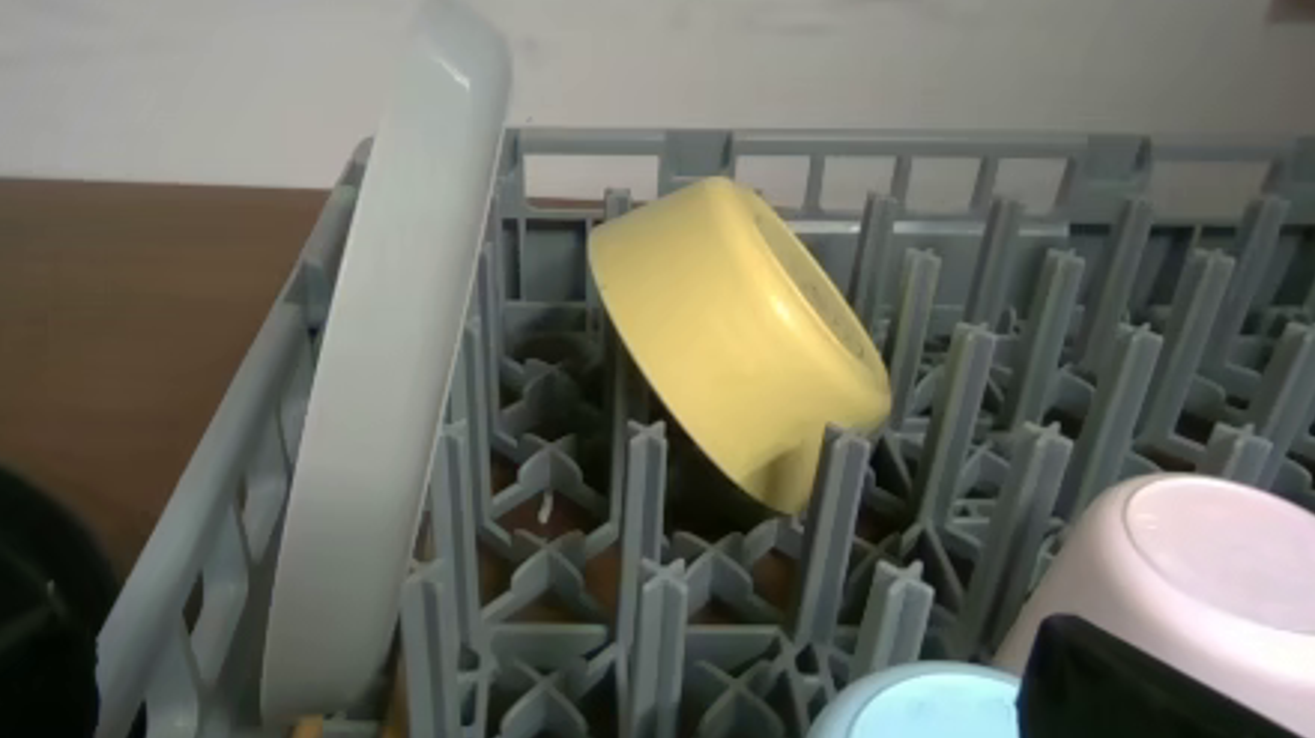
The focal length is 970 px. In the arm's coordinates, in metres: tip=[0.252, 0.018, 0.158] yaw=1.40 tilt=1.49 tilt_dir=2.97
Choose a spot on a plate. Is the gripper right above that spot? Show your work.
Plate: pixel (390, 371)
Spot straight below the gripper: below the image
Offset right in the image: about -0.028 m
Offset up in the image: about 0.074 m
Image right, in the arm's axes = (cos(yaw), sin(yaw)) = (cos(1.40), sin(1.40)) = (0.170, 0.985)
Image up, in the arm's axes = (-sin(yaw), cos(yaw)) = (-0.985, 0.170)
Move = offset right * image right + offset up * image up = -0.028 * (0.170, 0.985) + 0.074 * (-0.985, 0.170) = (-0.078, -0.015) m
New position = tip + move = (0.252, 0.018) + (-0.078, -0.015) = (0.174, 0.003) m
Length of the move = sqrt((-0.078)^2 + (-0.015)^2) = 0.079 m
Lined up (within 0.02 m)? 0.079 >= 0.02, so no
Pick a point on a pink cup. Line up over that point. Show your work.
Pink cup: pixel (1220, 593)
Spot straight below the gripper: below the image
Offset right in the image: about 0.128 m
Offset up in the image: about 0.070 m
Image right, in the arm's axes = (cos(yaw), sin(yaw)) = (cos(1.40), sin(1.40)) = (0.170, 0.985)
Image up, in the arm's axes = (-sin(yaw), cos(yaw)) = (-0.985, 0.170)
Move = offset right * image right + offset up * image up = 0.128 * (0.170, 0.985) + 0.070 * (-0.985, 0.170) = (-0.047, 0.138) m
New position = tip + move = (0.252, 0.018) + (-0.047, 0.138) = (0.205, 0.156) m
Length of the move = sqrt((-0.047)^2 + 0.138^2) = 0.146 m
Lined up before the move (within 0.02 m)? 0.146 >= 0.02, so no
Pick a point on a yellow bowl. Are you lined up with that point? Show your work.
Yellow bowl: pixel (739, 339)
Spot straight below the gripper: below the image
Offset right in the image: about 0.053 m
Offset up in the image: about 0.178 m
Image right, in the arm's axes = (cos(yaw), sin(yaw)) = (cos(1.40), sin(1.40)) = (0.170, 0.985)
Image up, in the arm's axes = (-sin(yaw), cos(yaw)) = (-0.985, 0.170)
Move = offset right * image right + offset up * image up = 0.053 * (0.170, 0.985) + 0.178 * (-0.985, 0.170) = (-0.166, 0.082) m
New position = tip + move = (0.252, 0.018) + (-0.166, 0.082) = (0.086, 0.100) m
Length of the move = sqrt((-0.166)^2 + 0.082^2) = 0.185 m
Lined up (within 0.02 m)? 0.185 >= 0.02, so no
